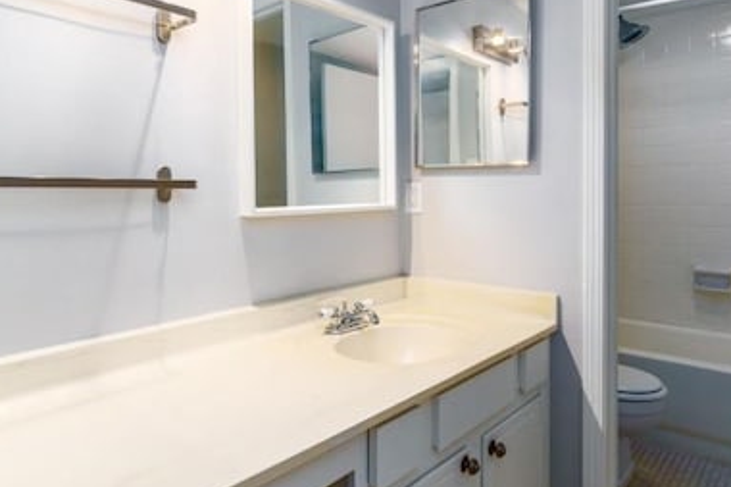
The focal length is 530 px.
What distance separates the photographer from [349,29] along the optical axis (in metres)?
1.75

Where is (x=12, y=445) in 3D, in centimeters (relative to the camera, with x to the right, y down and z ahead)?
(-58, 33, 85)

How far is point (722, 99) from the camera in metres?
2.86

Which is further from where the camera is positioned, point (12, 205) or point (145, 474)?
point (12, 205)

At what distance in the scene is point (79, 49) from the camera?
3.53 feet

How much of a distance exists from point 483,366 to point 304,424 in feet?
1.82

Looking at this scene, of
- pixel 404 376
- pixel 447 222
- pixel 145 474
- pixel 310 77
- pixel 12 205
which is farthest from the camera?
pixel 447 222

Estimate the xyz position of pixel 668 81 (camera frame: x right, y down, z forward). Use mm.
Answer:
(1635, -890, 2996)

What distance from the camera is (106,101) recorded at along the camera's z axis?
1.13m

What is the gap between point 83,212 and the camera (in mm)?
1112

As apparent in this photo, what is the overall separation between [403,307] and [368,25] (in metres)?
0.99

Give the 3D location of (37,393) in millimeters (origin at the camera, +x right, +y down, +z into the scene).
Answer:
(-654, 297, 1036)

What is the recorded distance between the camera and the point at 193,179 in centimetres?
131

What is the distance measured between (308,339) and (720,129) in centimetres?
255

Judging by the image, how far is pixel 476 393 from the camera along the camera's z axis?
135 cm

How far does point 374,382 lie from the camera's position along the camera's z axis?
1.18 meters

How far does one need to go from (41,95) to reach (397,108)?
1.25 metres

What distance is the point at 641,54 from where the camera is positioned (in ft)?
10.0

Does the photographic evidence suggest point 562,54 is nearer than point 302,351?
No

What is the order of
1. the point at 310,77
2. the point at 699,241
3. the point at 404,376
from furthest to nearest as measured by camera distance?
the point at 699,241 > the point at 310,77 > the point at 404,376

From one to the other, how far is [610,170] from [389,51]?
2.75 feet

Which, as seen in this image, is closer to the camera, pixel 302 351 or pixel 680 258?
pixel 302 351

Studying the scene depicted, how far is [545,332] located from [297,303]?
0.74m
